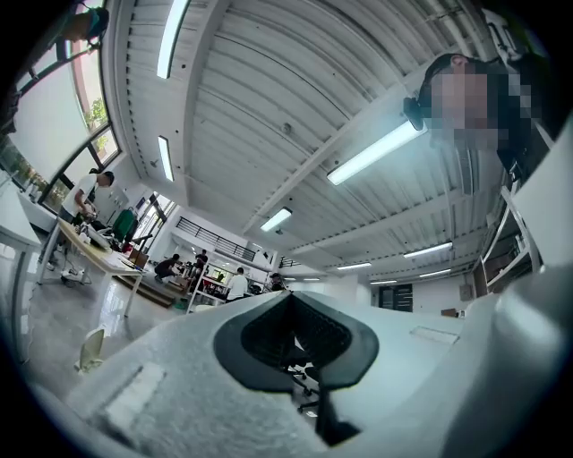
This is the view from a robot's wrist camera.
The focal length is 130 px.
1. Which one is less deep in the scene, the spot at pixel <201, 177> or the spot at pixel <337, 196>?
The spot at pixel <337, 196>
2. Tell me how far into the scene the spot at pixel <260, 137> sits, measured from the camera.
1.67 metres
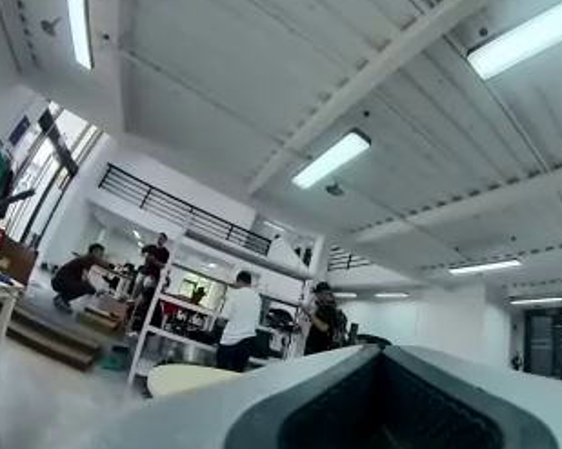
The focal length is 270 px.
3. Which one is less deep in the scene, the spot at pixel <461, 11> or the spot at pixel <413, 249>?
The spot at pixel <461, 11>
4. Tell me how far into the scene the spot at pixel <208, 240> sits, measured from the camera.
3.57 metres
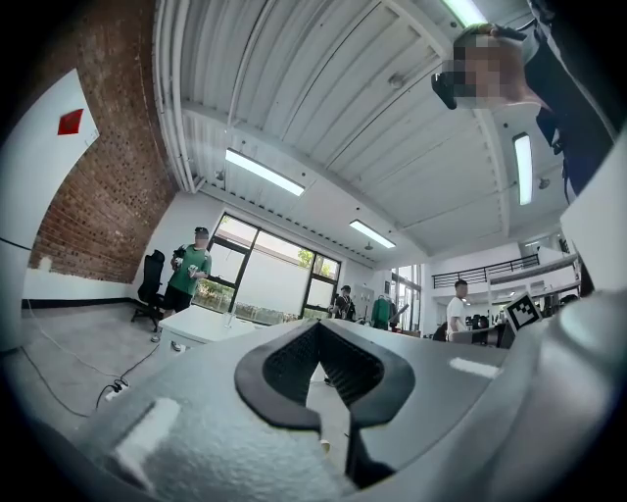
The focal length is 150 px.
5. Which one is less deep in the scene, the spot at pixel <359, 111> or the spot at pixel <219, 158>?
The spot at pixel <359, 111>
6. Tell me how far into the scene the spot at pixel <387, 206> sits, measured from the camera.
2.40 metres
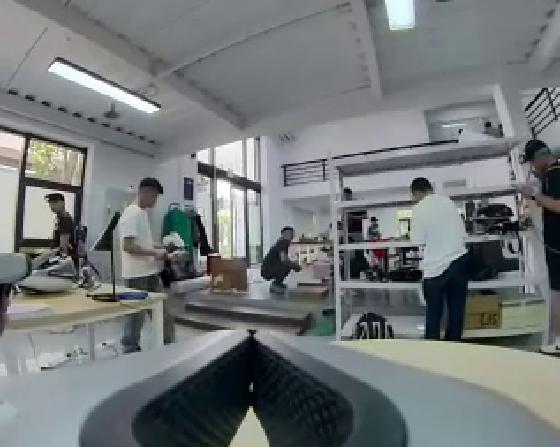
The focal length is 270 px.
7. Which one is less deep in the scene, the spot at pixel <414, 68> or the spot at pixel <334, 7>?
The spot at pixel <334, 7>
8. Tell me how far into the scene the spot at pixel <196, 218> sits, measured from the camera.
4.92 metres
